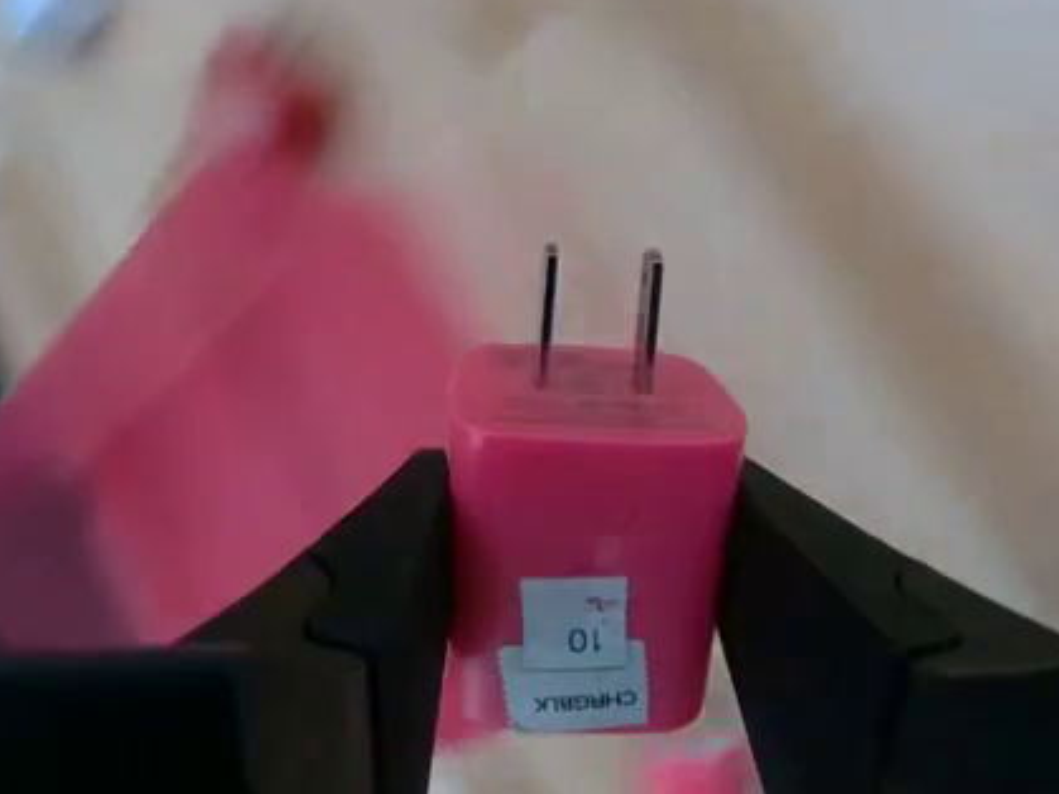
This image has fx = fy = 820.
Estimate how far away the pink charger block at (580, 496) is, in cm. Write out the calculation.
Real span ≈ 3.1 cm
Edges: (451, 492), (734, 502)
Span in pixels = √((734 - 451)² + (502 - 492)²) = 283 px
Distance = focal length × real span / span in pixels = 820 × 3.1 / 283 = 9.0 cm
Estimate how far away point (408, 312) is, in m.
0.30
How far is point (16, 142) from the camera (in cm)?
39.6
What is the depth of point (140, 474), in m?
0.39
